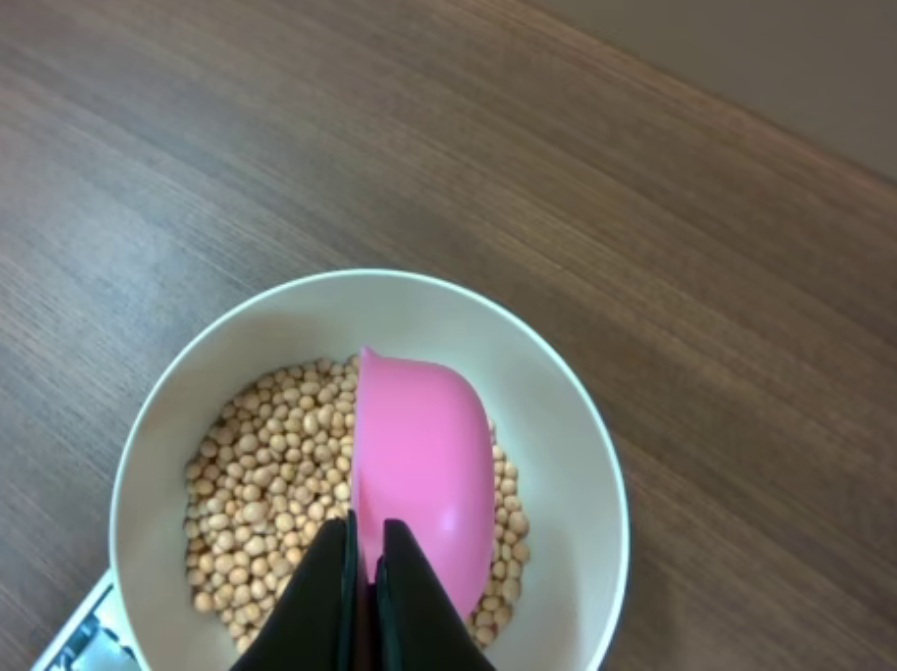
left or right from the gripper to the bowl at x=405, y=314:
Right
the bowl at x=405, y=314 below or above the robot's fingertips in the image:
Above
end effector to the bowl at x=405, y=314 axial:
16.0 centimeters
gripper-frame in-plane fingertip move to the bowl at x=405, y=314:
Right by 1.4 centimeters and down by 3.4 centimeters
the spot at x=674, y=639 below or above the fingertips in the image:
Below
